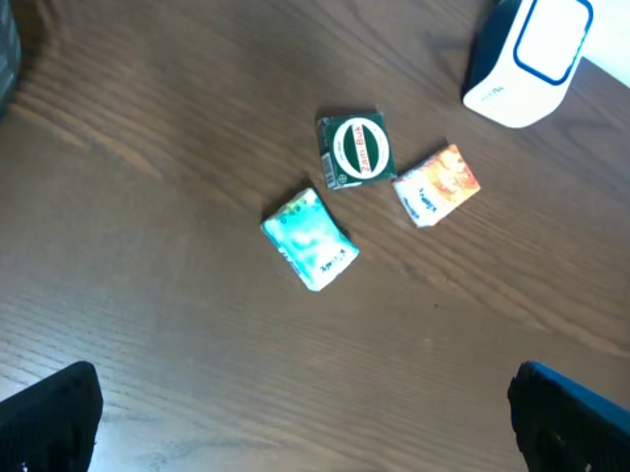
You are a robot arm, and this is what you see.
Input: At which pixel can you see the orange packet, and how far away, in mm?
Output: (437, 186), 418 millimetres
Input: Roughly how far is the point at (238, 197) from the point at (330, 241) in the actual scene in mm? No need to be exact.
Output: ~90 millimetres
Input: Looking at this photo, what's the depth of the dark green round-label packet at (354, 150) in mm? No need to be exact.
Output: 392 millimetres.
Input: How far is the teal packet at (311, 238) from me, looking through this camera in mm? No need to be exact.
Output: I'd estimate 361 millimetres.
